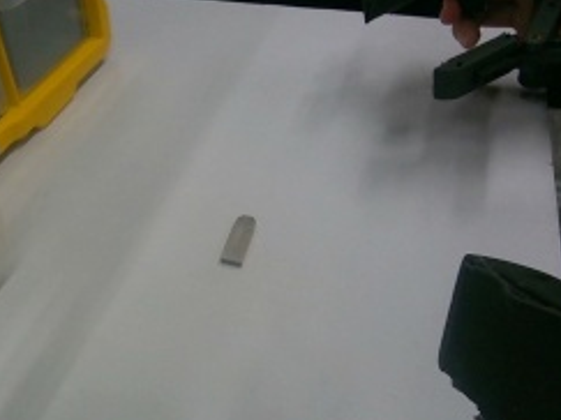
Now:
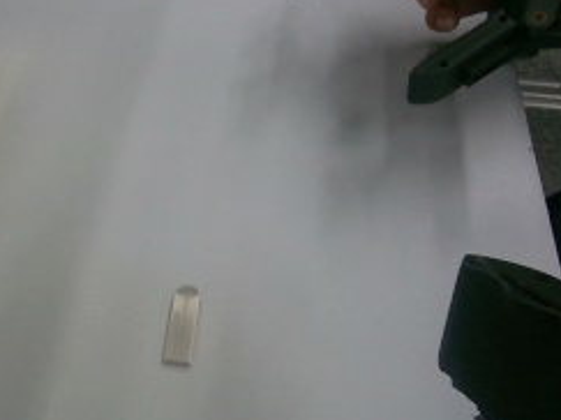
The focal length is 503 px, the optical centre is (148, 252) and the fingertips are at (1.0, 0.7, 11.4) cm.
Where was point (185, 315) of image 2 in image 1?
[243, 234]
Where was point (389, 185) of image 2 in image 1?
[420, 175]
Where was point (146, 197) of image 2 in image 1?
[223, 159]
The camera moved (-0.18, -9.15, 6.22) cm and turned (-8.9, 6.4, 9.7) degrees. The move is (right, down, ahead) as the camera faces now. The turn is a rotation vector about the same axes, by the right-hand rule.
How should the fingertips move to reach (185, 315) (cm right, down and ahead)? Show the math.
Same point in image 1: (243, 234)
Lens distortion: small
Without the rotation = (243, 234) rotated by (8.9, -6.4, -9.7) degrees = (176, 145)
Disparity in y = 145 − 315 = -170 px
Pixels from centre = 145 − 252 = -107 px
Depth = (focal length × move down − pixels from centre × move ahead) ÷ disparity = (503 × (-9.15) − (-107) × 6.22) ÷ (-170) = (-4602.45 − (-665.54)) ÷ (-170) = -3936.91 ÷ (-170) = 23.2 cm
Right of the camera = (x − centre x) × depth ÷ focal length = (185 − 148) × 23.2 ÷ 503 = 1.7 cm
Down from the camera = (y − centre y) × depth ÷ focal length = (315 − 252) × 23.2 ÷ 503 = 2.9 cm
Offset = (right, down, depth) − fingertips = (1.7, 2.9, 23.2) − (1.0, 0.7, 11.4) = (0.7, 2.2, 11.8) cm
Between the fingers? no
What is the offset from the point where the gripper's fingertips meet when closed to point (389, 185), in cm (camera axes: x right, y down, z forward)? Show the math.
Same point in image 1: (420, 175)
Lens distortion: small
Without the rotation = (420, 175) rotated by (8.9, -6.4, -9.7) degrees = (338, 58)
Disparity in y = 58 − 185 = -127 px
Pixels from centre = 58 − 252 = -194 px
Depth = (focal length × move down − pixels from centre × move ahead) ÷ disparity = (503 × (-9.15) − (-194) × 6.22) ÷ (-127) = (-4602.45 − (-1206.68)) ÷ (-127) = -3395.77 ÷ (-127) = 26.7 cm
Right of the camera = (x − centre x) × depth ÷ focal length = (389 − 148) × 26.7 ÷ 503 = 12.8 cm
Down from the camera = (y − centre y) × depth ÷ focal length = (185 − 252) × 26.7 ÷ 503 = -3.6 cm
Offset = (right, down, depth) − fingertips = (12.8, -3.6, 26.7) − (1.0, 0.7, 11.4) = (11.8, -4.3, 15.3) cm
Between the fingers? no
